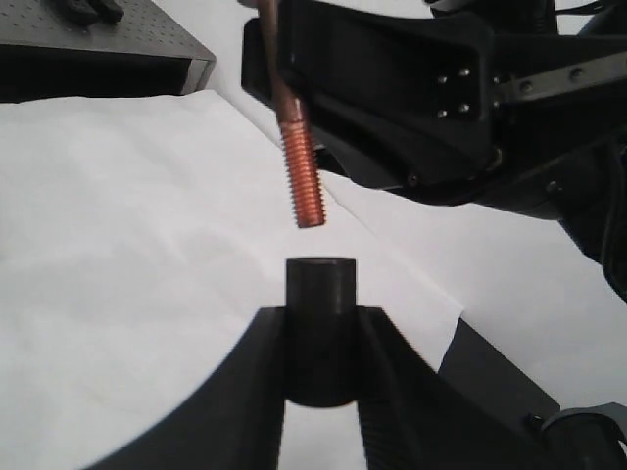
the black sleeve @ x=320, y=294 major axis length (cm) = 3.2
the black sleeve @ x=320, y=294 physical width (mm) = 15
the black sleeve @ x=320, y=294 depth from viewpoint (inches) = 4.2
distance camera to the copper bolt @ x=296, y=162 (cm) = 12.1
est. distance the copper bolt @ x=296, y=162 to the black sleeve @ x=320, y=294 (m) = 0.035
